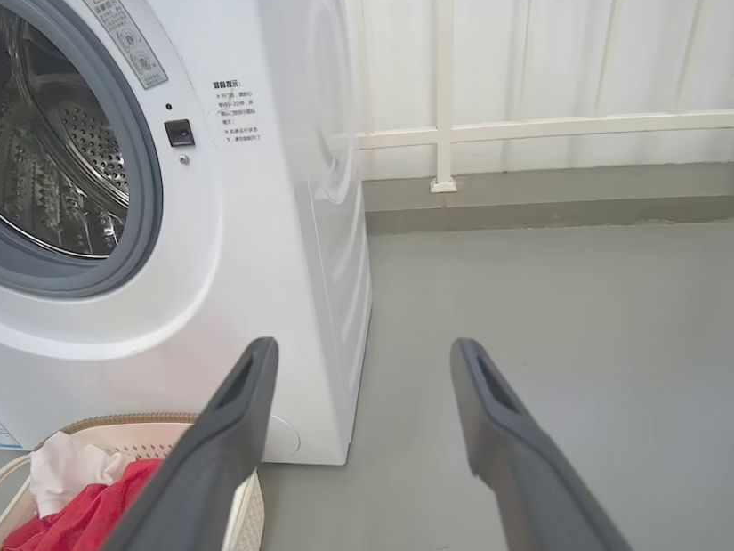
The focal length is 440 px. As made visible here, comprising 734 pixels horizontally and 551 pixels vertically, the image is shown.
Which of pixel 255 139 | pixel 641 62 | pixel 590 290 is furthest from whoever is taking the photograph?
pixel 641 62

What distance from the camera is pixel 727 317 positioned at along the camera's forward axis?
2.552 feet

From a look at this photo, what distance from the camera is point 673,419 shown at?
1.976 feet

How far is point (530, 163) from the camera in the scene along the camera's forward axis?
1.246 metres

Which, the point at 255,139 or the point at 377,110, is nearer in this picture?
the point at 255,139

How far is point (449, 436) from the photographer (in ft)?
1.999

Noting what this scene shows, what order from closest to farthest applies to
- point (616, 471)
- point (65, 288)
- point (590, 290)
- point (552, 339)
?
point (65, 288)
point (616, 471)
point (552, 339)
point (590, 290)

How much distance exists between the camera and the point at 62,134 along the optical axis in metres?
0.655

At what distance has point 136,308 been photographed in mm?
469

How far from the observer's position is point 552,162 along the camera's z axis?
1.239 metres

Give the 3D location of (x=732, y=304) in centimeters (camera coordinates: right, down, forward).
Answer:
(67.3, 5.4, 80.8)

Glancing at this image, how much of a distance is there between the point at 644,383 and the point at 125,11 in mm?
783

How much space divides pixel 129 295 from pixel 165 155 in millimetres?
176

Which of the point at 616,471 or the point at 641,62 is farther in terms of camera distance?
the point at 641,62

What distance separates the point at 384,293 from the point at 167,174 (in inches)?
24.40

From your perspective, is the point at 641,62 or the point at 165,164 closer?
the point at 165,164

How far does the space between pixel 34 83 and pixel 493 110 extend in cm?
97.4

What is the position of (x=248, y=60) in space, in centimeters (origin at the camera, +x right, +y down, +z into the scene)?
(-8.6, -15.5, 31.0)

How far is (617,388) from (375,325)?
41.3 cm

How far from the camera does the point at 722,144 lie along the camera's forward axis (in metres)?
1.179

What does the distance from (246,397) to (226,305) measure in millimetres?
367

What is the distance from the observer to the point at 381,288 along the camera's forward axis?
3.180 feet

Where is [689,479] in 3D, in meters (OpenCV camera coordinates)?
(0.389, 0.246, 0.523)
